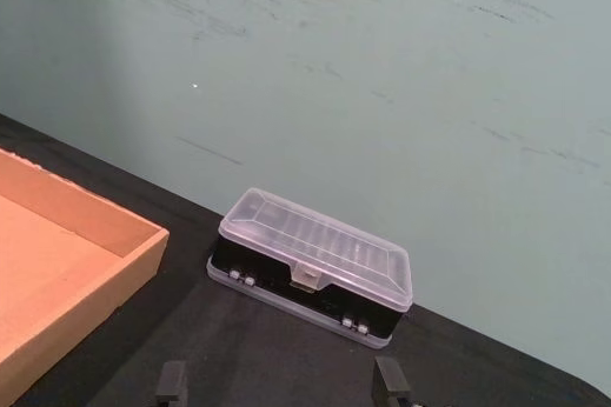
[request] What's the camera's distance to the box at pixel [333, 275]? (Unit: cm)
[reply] 34.4cm
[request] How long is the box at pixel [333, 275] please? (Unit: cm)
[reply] 15.2cm
